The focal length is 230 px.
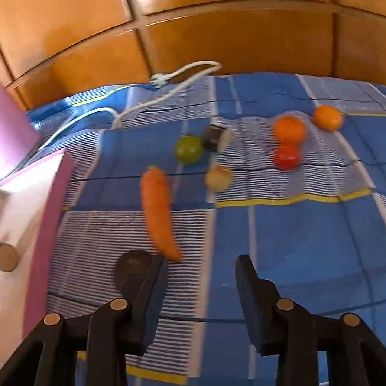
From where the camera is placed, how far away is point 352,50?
322 mm

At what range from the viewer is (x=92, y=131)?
330 millimetres

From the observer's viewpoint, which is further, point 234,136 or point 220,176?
point 234,136

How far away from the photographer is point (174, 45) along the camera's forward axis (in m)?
0.382

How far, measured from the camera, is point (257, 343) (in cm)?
6.4

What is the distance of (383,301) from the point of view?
111mm

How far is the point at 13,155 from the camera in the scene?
34.0 cm

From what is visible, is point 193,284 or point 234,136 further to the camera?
point 234,136

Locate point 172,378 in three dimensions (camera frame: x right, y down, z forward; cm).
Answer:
(-1.6, 12.5, 11.7)

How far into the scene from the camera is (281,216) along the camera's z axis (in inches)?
7.55

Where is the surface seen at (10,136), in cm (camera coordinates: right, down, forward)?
(-35.1, -11.1, 32.4)

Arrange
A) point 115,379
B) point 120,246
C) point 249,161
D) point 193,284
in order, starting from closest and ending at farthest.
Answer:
point 115,379
point 193,284
point 120,246
point 249,161

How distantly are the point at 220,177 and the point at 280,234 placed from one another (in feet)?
0.254

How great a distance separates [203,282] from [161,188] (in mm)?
96

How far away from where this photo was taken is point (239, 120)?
0.302 meters

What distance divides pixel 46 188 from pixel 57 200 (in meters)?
0.063

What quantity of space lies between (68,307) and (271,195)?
0.218 meters

